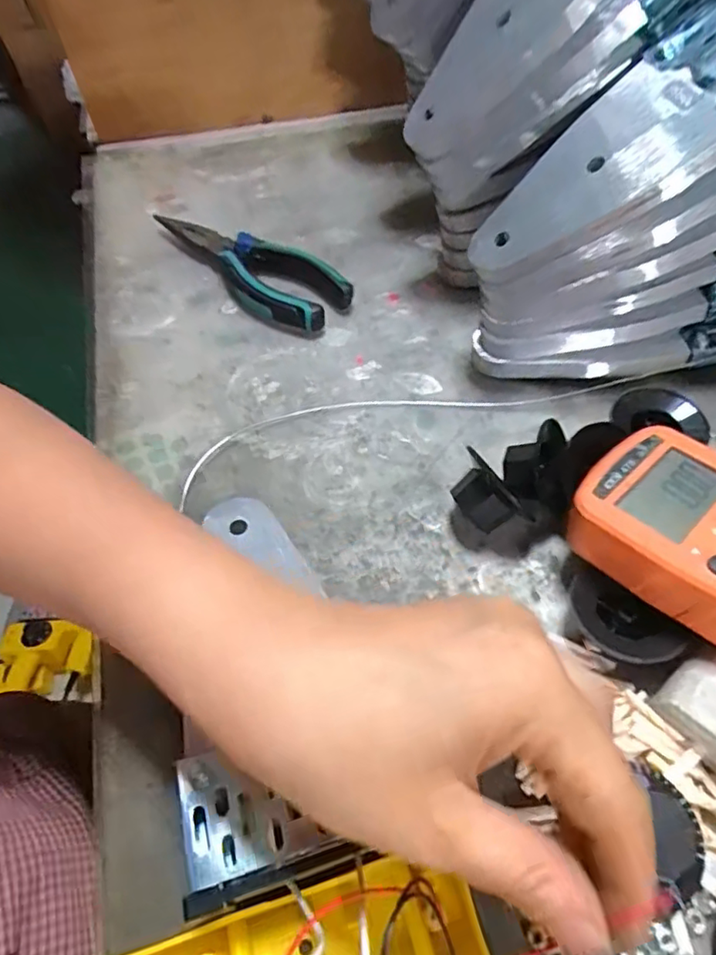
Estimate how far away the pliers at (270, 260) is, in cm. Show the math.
Edge pixels: (152, 217), (353, 287)
Actual size across the line of sight ≈ 14.1 cm
Size in the image = √((353 − 152)² + (287 − 217)²) = 213 px
Focal length ≈ 590 px
Depth = focal length × actual size ÷ size in the image = 590 × 14.1 ÷ 213 = 39.1 cm
